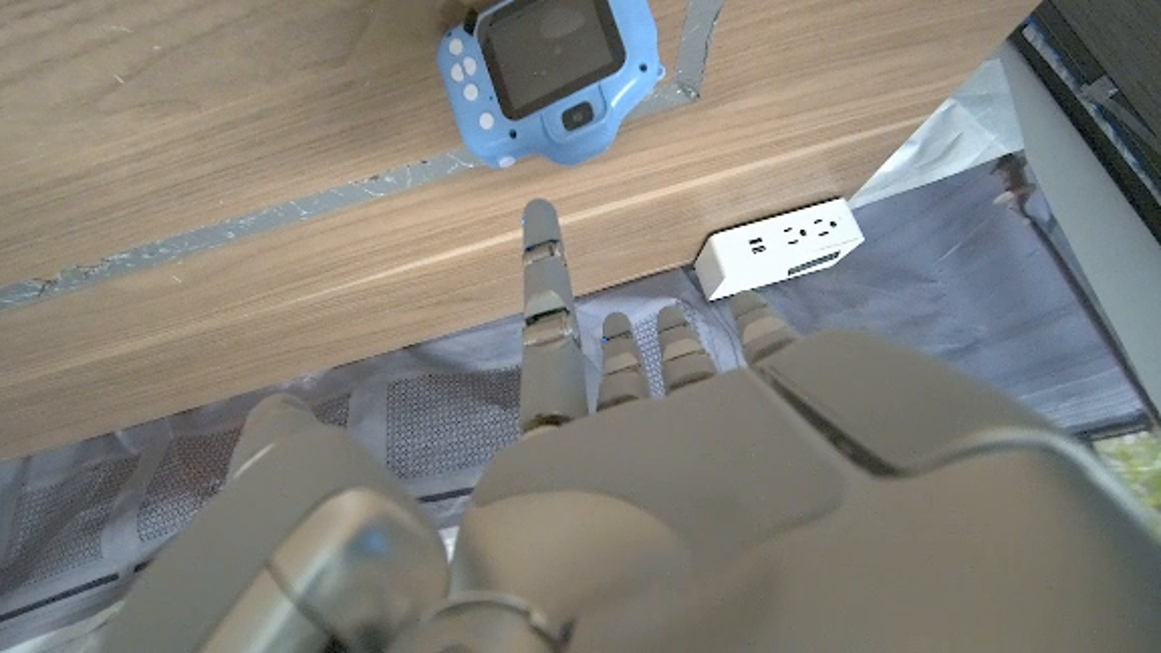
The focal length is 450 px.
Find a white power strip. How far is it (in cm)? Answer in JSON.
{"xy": [785, 252], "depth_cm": 43.4}
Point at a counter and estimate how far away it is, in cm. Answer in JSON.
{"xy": [162, 129], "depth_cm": 19.1}
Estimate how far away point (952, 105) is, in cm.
46.2
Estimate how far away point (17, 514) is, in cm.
50.3
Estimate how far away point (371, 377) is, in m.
0.50
